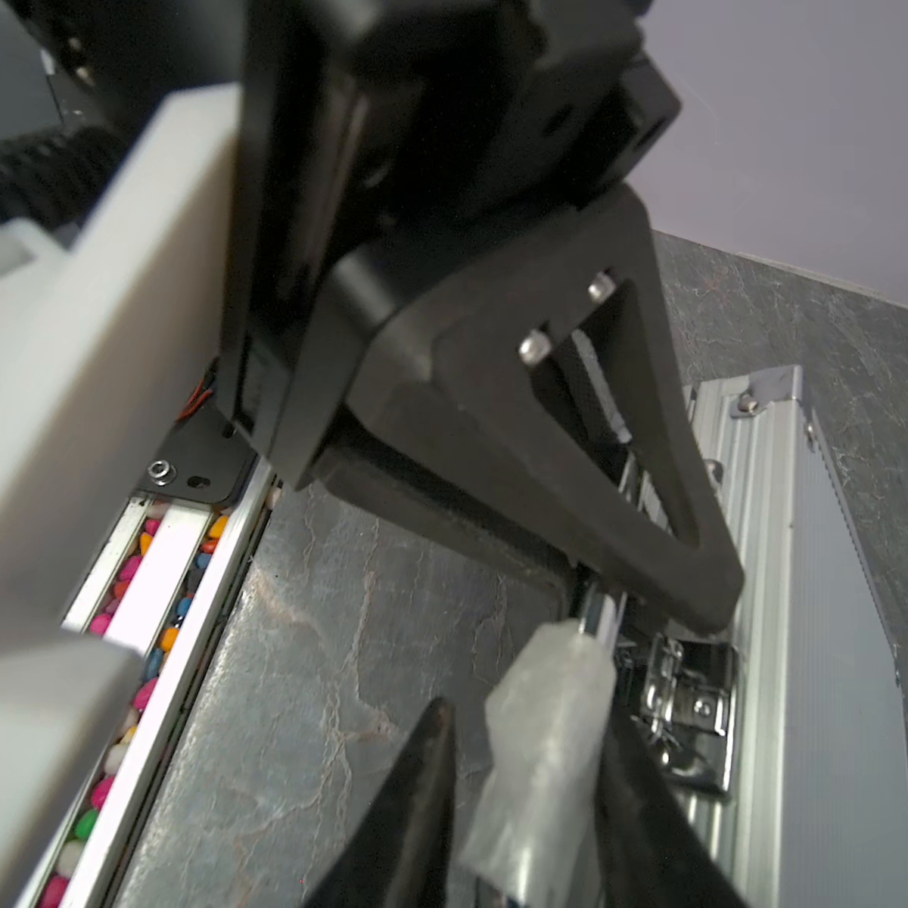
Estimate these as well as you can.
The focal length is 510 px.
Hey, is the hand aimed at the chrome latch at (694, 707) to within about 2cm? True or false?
false

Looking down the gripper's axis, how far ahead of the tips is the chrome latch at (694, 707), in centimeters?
0.6cm

